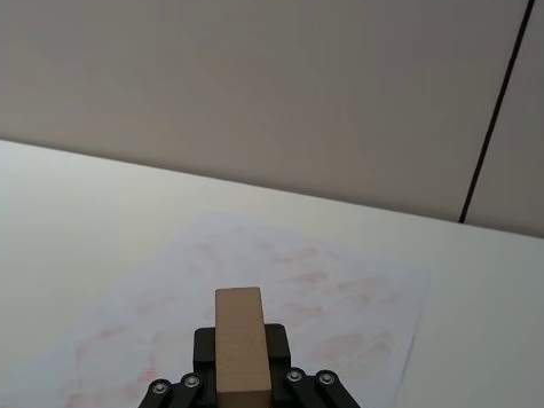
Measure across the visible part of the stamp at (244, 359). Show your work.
True size ≈ 1.9 cm
Edges: (214, 362), (269, 358)
Size in the image = √((269 - 214)² + (362 - 358)²) = 55 px
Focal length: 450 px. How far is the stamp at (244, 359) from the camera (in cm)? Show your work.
Distance from the camera = focal length × true size / size in the image = 450 × 1.9 / 55 = 15.5 cm
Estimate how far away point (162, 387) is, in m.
0.14
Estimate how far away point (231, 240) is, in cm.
39.8
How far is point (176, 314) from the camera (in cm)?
31.9
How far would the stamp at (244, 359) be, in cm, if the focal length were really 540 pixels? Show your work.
Distance from the camera = focal length × true size / size in the image = 540 × 1.9 / 55 = 18.7 cm
